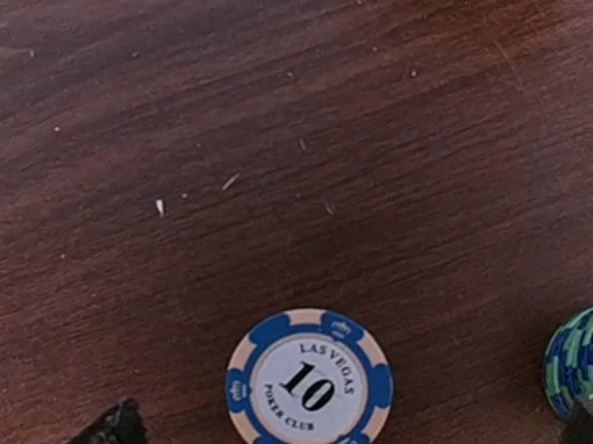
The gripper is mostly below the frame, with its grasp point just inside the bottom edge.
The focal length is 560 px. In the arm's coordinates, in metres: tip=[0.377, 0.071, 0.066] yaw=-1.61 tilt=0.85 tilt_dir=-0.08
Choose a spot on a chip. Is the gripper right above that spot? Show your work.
Chip: at (308, 376)
Where the gripper would land: (355, 425)
Offset right in the picture: about -0.012 m
Offset up in the picture: about 0.013 m
Picture right, in the arm's axes = (cos(yaw), sin(yaw)) = (cos(-1.61), sin(-1.61)) = (-0.039, -0.999)
Picture up, in the arm's axes = (-sin(yaw), cos(yaw)) = (0.999, -0.039)
Move = offset right * picture right + offset up * picture up = -0.012 * (-0.039, -0.999) + 0.013 * (0.999, -0.039) = (0.013, 0.011) m
Target = tip + move = (0.377, 0.071) + (0.013, 0.011) = (0.390, 0.082) m
Distance to move = sqrt(0.013^2 + 0.011^2) = 0.017 m
Lined up (within 0.02 m)? 0.017 < 0.02, so yes
